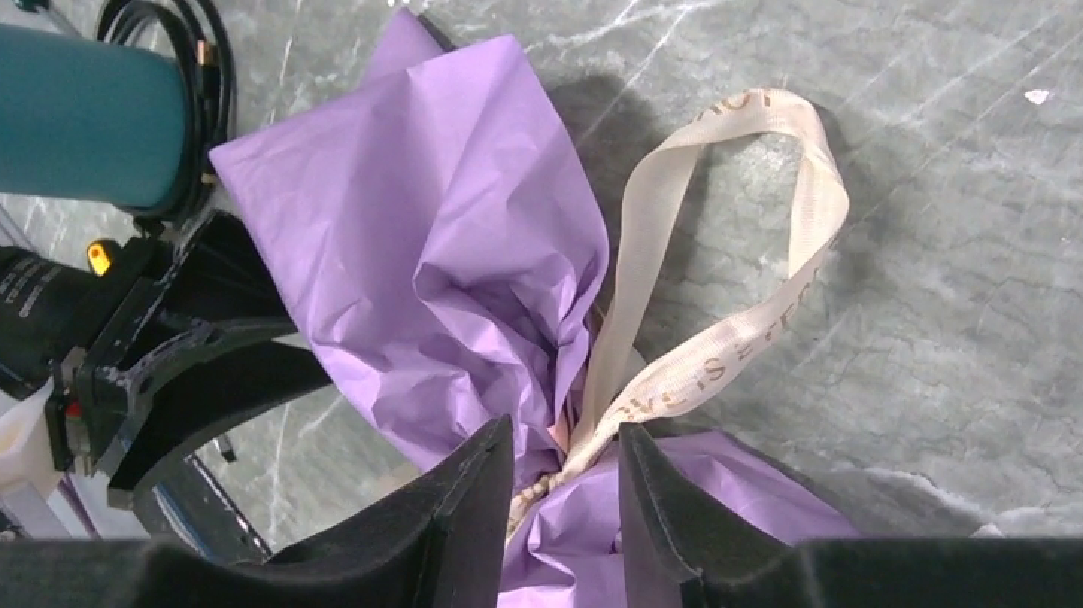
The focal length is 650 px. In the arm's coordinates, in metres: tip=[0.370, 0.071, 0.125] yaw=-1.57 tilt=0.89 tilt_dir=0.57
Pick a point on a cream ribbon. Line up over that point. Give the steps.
Cream ribbon: pixel (694, 371)
Going straight down, the gripper lands at: (692, 383)
Error right in the picture ~ 0.001 m
Error up in the picture ~ 0.004 m
Picture right, in the arm's axes = (cos(yaw), sin(yaw)) = (cos(-1.57), sin(-1.57)) = (0.001, -1.000)
Picture up, in the arm's axes = (-sin(yaw), cos(yaw)) = (1.000, 0.001)
Move = error right * picture right + error up * picture up = 0.001 * (0.001, -1.000) + 0.004 * (1.000, 0.001) = (0.004, -0.001) m
New position = tip + move = (0.370, 0.071) + (0.004, -0.001) = (0.374, 0.070) m
Length of the move = sqrt(0.004**2 + (-0.001)**2) = 0.004 m
Already lined up (within 0.02 m)? 0.004 < 0.02, so yes
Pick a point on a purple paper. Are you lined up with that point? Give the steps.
Purple paper: pixel (413, 192)
Going straight down, the gripper lands at: (692, 383)
Error right in the picture ~ -0.113 m
Error up in the picture ~ 0.064 m
Picture right, in the arm's axes = (cos(yaw), sin(yaw)) = (cos(-1.57), sin(-1.57)) = (0.001, -1.000)
Picture up, in the arm's axes = (-sin(yaw), cos(yaw)) = (1.000, 0.001)
Move = error right * picture right + error up * picture up = -0.113 * (0.001, -1.000) + 0.064 * (1.000, 0.001) = (0.064, 0.113) m
New position = tip + move = (0.370, 0.071) + (0.064, 0.113) = (0.434, 0.184) m
Length of the move = sqrt(0.064**2 + 0.113**2) = 0.130 m
Lined up (within 0.02 m)? 0.130 >= 0.02, so no
